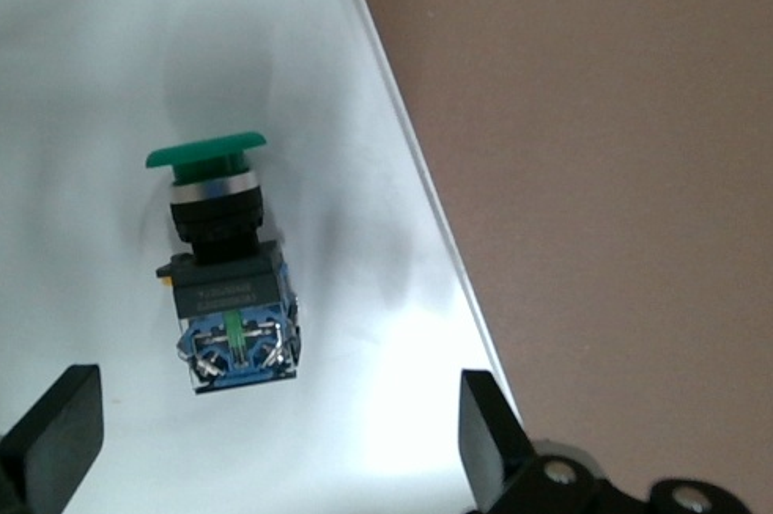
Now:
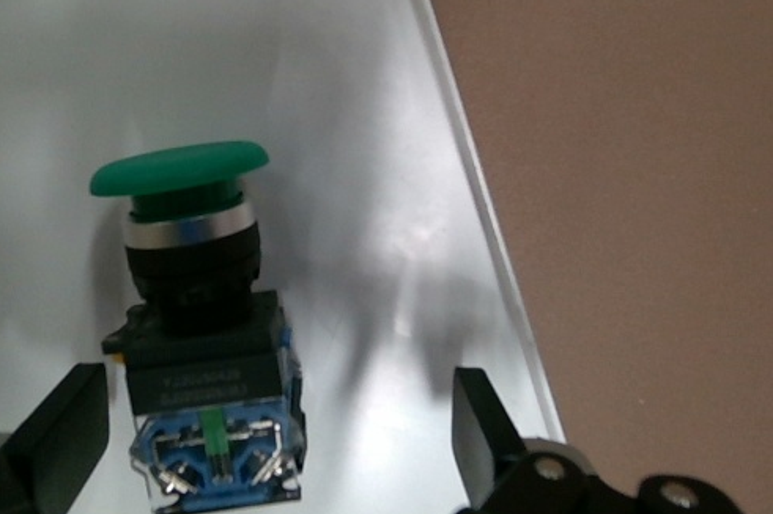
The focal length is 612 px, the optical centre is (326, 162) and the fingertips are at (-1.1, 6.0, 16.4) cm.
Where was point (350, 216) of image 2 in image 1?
[328, 184]
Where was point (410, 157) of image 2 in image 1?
[369, 142]
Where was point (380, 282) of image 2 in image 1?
[350, 230]
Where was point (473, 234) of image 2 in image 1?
[417, 196]
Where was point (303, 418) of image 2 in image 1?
[297, 327]
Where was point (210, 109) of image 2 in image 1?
[225, 112]
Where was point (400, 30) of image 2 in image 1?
[358, 53]
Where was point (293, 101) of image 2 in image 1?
[284, 104]
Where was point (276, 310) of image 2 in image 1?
[275, 248]
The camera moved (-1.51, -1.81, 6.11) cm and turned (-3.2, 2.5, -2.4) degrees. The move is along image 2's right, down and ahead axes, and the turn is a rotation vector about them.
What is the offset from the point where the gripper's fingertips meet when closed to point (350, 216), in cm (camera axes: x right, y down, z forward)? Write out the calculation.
In image 1: (328, 184)
Lens distortion: small
Corrected for the turn = (328, 184) rotated by (3.2, -2.5, 2.4) degrees = (301, 149)
Disparity in y = 149 - 216 = -67 px
Pixels from centre = 149 - 162 = -13 px
Depth = (focal length * move down - pixels from centre * move ahead) / disparity = (612 * (-1.81) - (-13) * 6.11) / (-67) = (-1107.72 - (-79.43)) / (-67) = -1028.29 / (-67) = 15.3 cm
Right of the camera = (x - centre x) * depth / focal length = (350 - 326) * 15.3 / 612 = 0.6 cm
Down from the camera = (y - centre y) * depth / focal length = (216 - 162) * 15.3 / 612 = 1.4 cm
Offset = (right, down, depth) - fingertips = (0.6, 1.4, 15.3) - (-1.1, 6.0, 16.4) = (1.7, -4.6, -1.1) cm
Would the fingertips close on that exact spot? no
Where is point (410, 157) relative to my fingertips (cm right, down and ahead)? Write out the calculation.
In image 1: (369, 142)
Lens distortion: small
Corrected for the turn = (369, 142) rotated by (3.2, -2.5, 2.4) degrees = (344, 109)
Disparity in x = 344 - 410 = -66 px
Pixels from centre = 344 - 326 = 18 px
Depth = (focal length * move right - pixels from centre * move ahead) / disparity = (612 * (-1.51) - 18 * 6.11) / (-66) = (-924.12 - 109.98) / (-66) = -1034.1 / (-66) = 15.7 cm
Right of the camera = (x - centre x) * depth / focal length = (410 - 326) * 15.7 / 612 = 2.2 cm
Down from the camera = (y - centre y) * depth / focal length = (157 - 162) * 15.7 / 612 = -0.1 cm
Offset = (right, down, depth) - fingertips = (2.2, -0.1, 15.7) - (-1.1, 6.0, 16.4) = (3.3, -6.1, -0.7) cm
Would the fingertips close on that exact spot? no
